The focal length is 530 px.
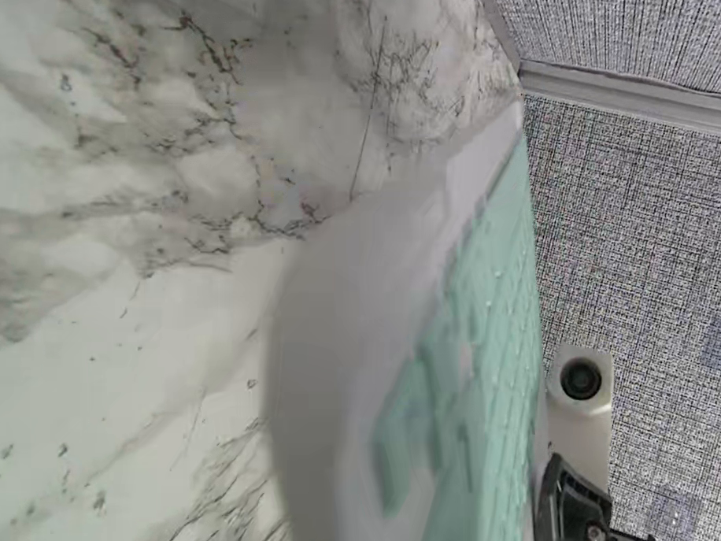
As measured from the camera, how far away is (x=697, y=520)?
638mm

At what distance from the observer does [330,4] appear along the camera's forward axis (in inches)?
10.76

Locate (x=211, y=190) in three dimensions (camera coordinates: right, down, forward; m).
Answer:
(-0.058, -0.031, 0.239)

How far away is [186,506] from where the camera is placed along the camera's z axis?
0.28 m

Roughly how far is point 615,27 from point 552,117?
0.666 ft

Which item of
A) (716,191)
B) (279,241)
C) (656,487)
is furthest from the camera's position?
(656,487)

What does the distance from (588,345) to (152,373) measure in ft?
2.01

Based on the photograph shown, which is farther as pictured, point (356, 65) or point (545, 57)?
point (545, 57)

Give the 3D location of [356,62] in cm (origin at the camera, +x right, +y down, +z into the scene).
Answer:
(0.1, -11.1, 30.8)

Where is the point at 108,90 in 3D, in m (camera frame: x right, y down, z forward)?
(-0.076, -0.054, 0.189)

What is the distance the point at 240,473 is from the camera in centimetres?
31.7

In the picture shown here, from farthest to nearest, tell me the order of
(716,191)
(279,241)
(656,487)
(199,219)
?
(656,487)
(716,191)
(279,241)
(199,219)

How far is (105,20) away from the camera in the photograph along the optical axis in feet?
0.60

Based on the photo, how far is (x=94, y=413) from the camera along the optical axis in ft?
0.72

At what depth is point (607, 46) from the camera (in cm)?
55.4

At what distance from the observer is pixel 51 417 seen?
0.20 meters

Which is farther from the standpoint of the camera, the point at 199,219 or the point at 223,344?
the point at 223,344

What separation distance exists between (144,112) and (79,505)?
0.14 metres

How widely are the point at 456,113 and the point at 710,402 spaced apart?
50.5 cm

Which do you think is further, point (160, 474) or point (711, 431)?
point (711, 431)

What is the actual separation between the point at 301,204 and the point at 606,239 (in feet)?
1.74

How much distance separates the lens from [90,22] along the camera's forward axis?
17.9 centimetres

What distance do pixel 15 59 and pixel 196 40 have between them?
0.06 meters
